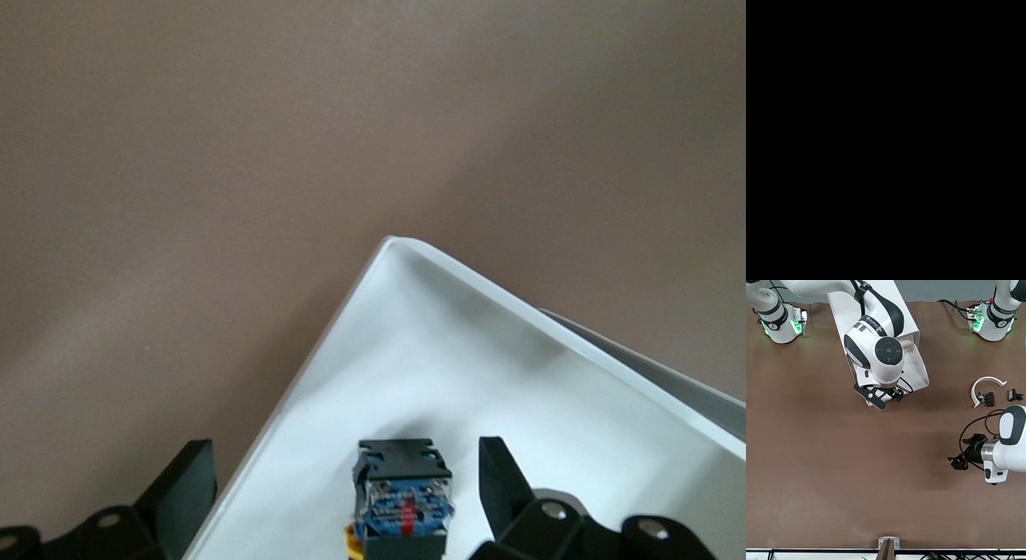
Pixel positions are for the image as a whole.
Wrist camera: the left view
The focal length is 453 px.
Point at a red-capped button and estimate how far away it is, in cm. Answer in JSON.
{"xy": [407, 507], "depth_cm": 16.9}
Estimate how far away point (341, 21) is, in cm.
28.9
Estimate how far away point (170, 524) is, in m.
0.118
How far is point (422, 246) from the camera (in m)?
0.167
